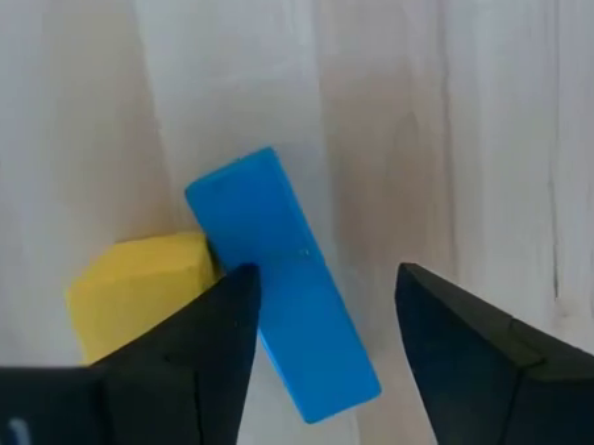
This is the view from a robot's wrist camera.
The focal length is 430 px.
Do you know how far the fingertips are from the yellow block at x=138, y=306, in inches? 2 inches from the fingertips.
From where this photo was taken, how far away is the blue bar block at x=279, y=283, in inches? Depth: 4 inches.
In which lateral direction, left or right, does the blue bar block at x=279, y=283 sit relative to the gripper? Left, that's it.
